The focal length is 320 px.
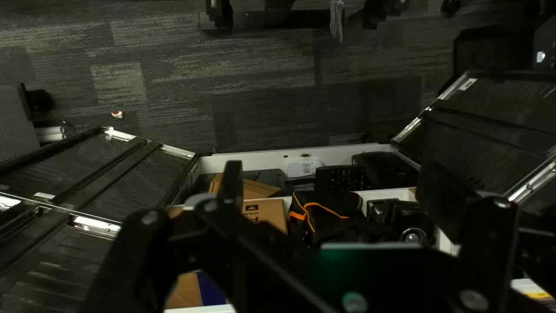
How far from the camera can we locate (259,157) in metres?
1.415

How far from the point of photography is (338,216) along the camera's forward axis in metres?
0.846

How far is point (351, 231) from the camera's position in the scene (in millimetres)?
747

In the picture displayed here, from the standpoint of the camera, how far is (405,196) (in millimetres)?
952

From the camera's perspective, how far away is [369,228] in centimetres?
75.6

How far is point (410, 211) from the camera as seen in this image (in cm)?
77.4

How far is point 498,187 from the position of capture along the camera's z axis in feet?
2.644

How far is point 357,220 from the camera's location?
812 mm
